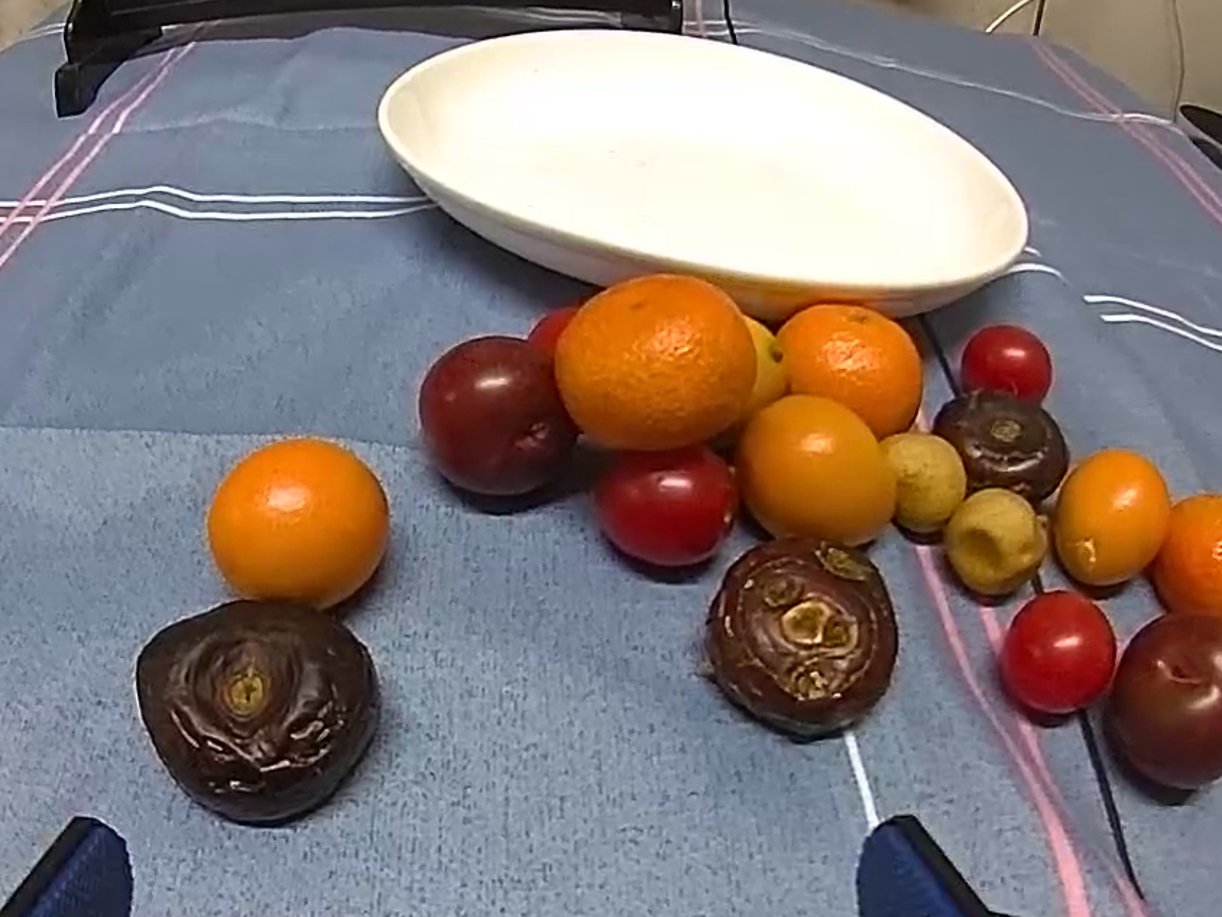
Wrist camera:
Set the gripper width for the dark wrinkled fruit at pixel <259, 696>: how wide is it?
The span of the dark wrinkled fruit at pixel <259, 696> from edge to edge is 5 centimeters.
How broad is the orange at pixel <300, 519>?
The orange at pixel <300, 519> is approximately 4 centimeters in width.
How far away from the viewer does the dark wrinkled fruit at pixel <259, 696> sit?
Along the camera's viewing axis, the dark wrinkled fruit at pixel <259, 696> is 16 centimeters out.
From the camera, how far is the white plate?
The distance from the camera to the white plate is 35 centimeters.
